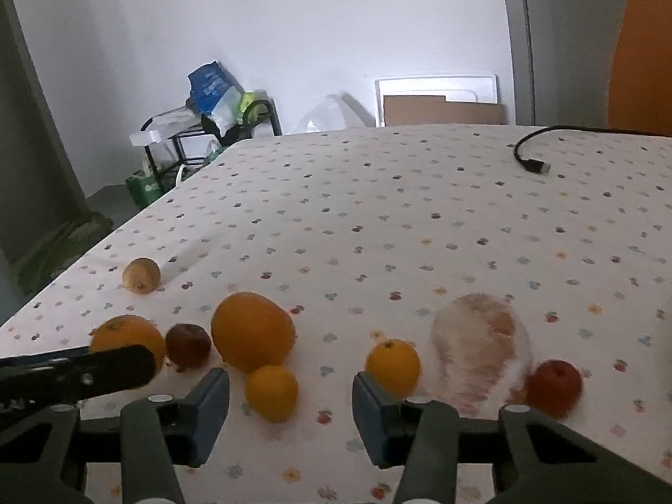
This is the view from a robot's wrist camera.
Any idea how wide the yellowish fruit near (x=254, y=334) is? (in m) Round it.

0.04 m

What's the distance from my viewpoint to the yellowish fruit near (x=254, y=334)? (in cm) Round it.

21 cm

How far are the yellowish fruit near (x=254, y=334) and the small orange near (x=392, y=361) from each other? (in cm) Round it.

6 cm

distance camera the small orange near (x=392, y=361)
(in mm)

189 mm

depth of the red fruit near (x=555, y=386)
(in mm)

156 mm

